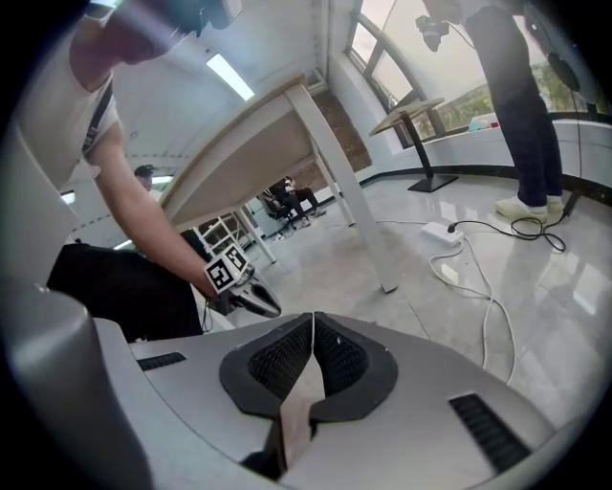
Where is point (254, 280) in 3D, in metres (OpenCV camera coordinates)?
(-0.128, 0.085, 0.336)

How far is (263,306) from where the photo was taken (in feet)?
0.981

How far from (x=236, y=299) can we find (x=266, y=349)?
258mm

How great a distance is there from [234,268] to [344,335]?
0.264m

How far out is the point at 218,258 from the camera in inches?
10.29

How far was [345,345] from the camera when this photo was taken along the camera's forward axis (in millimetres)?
69

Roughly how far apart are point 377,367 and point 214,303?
347 millimetres

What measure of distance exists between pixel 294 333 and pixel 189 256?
334 mm

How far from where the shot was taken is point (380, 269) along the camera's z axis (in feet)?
1.414

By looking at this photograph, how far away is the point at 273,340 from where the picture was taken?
0.069m

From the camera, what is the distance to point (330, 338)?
80 mm

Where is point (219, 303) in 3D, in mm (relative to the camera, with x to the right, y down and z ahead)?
(-196, 129, 282)

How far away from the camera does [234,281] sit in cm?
26.3

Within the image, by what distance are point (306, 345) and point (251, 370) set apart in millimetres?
46

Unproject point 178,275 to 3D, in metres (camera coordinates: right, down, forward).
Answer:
(-0.303, 0.068, 0.270)

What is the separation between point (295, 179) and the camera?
3.053 metres

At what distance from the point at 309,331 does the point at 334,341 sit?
0.023 metres

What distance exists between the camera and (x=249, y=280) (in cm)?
31.9
